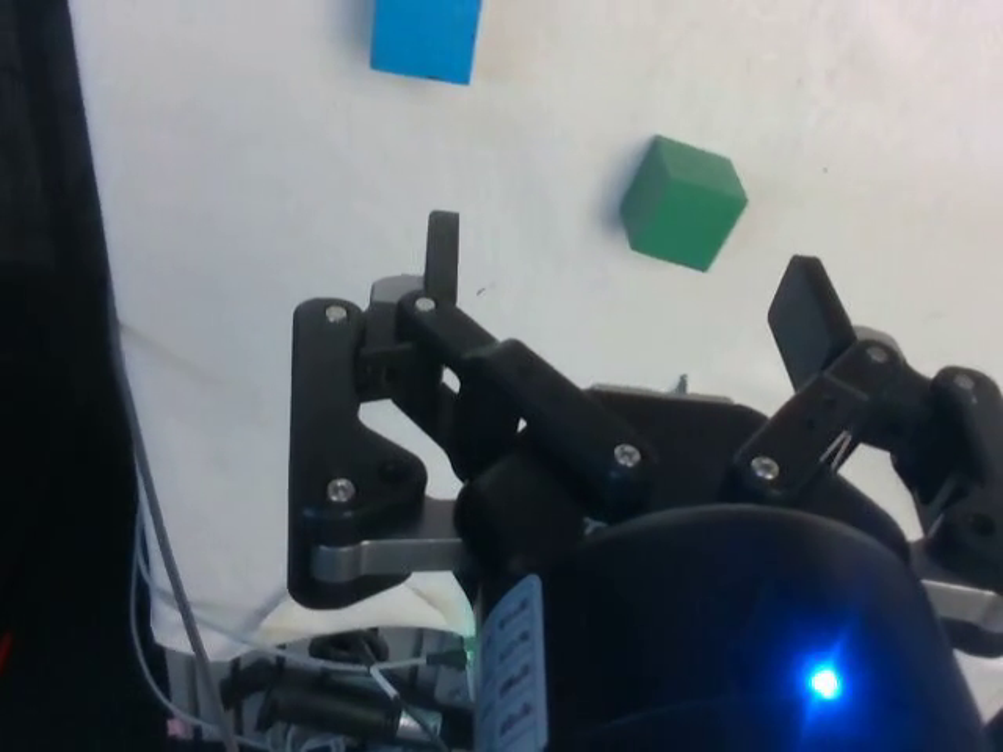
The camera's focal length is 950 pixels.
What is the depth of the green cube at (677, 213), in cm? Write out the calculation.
Physical size ≈ 6.9 cm
Edges: (656, 258), (708, 150)
Size in pixels = √((708 - 656)² + (258 - 150)²) = 120 px
Depth = focal length · physical size / size in pixels = 950 · 6.9 / 120 = 54.6 cm
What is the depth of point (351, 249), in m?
0.592
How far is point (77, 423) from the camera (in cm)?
128.4
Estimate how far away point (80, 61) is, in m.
0.514
